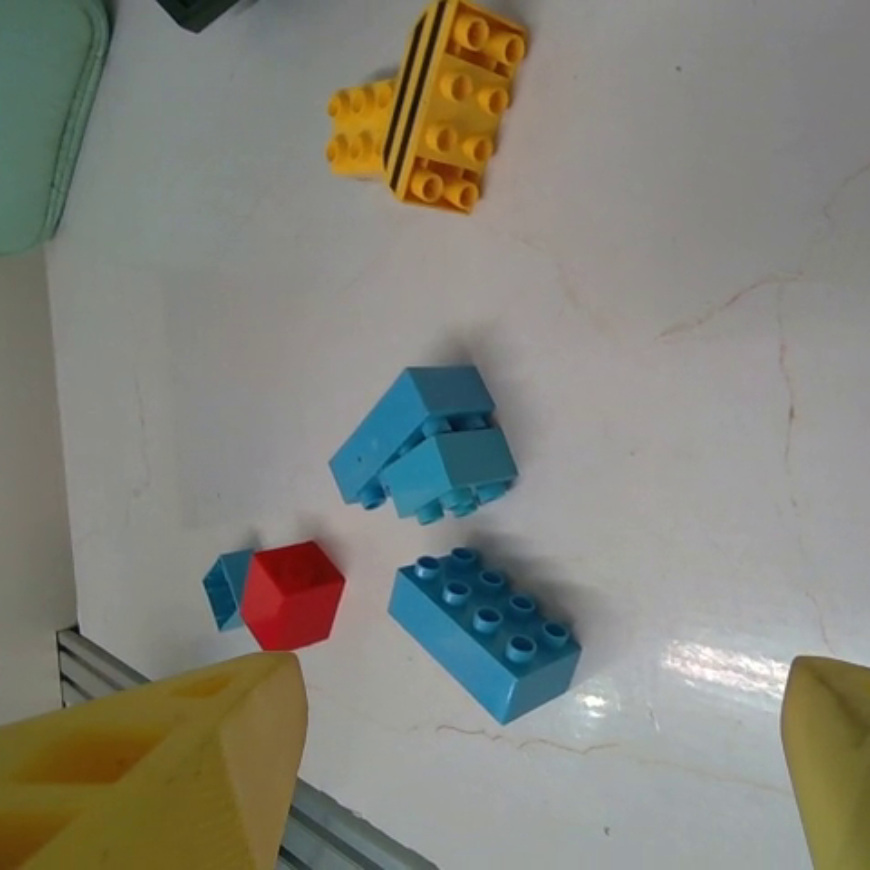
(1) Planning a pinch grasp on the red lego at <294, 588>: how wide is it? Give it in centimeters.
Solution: Around 5.0cm, I'd say.
